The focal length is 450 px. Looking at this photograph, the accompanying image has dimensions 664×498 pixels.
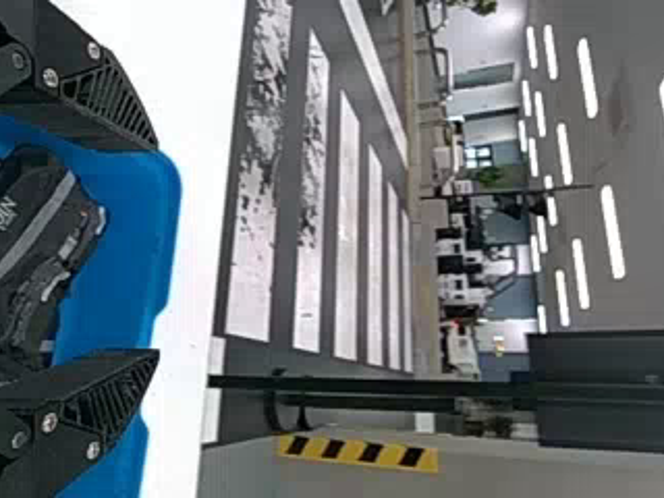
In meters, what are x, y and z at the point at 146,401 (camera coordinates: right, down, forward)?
(-0.173, 0.142, 0.411)

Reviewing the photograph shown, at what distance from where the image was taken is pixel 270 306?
233.5 cm

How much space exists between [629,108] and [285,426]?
4.74 meters

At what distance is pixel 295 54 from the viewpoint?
9.655 feet

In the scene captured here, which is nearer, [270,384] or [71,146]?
[71,146]

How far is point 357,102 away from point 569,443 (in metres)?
3.73

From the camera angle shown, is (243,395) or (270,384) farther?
(243,395)

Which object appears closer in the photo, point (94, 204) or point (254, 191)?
point (94, 204)

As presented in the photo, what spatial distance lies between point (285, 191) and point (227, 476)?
1502mm

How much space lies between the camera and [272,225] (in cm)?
244.2

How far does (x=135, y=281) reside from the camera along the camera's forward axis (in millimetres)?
333

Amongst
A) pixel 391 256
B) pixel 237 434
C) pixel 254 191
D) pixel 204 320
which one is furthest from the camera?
pixel 391 256

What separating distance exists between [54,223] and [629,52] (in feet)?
18.96

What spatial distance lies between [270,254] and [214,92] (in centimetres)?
183.8

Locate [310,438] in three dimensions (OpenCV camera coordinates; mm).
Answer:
(-110, 938, 2217)

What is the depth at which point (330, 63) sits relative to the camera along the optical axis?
12.088 ft

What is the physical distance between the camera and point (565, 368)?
55.06 inches

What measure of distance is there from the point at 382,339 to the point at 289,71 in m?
2.85

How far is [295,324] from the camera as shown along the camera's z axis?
8.614 feet

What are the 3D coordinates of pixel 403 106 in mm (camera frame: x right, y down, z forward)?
(1050, -2105, 6707)

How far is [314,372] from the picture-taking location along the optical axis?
2850mm

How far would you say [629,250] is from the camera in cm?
490.0

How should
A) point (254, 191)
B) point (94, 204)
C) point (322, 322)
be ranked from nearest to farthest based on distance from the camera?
point (94, 204) < point (254, 191) < point (322, 322)
